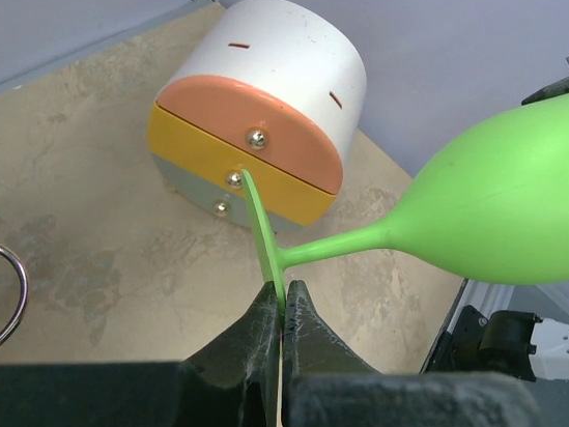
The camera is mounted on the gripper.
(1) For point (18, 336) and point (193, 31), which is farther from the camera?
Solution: point (193, 31)
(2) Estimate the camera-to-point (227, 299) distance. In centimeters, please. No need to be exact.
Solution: 54 centimetres
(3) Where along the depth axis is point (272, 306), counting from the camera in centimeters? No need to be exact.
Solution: 11 centimetres
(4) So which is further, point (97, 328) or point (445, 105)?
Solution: point (445, 105)
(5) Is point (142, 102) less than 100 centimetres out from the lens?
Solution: yes
